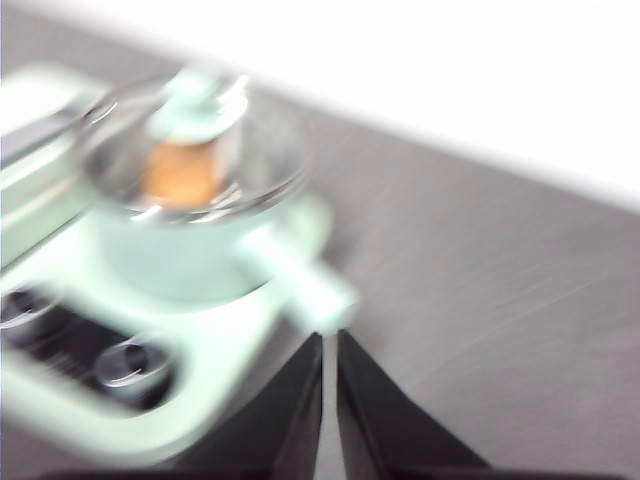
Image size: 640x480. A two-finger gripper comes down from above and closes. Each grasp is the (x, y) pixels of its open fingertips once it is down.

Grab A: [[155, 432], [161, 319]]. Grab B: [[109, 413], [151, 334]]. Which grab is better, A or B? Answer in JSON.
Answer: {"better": "B", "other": "blocked"}

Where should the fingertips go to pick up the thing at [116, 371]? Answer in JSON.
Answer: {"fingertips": [[86, 387], [186, 359]]}

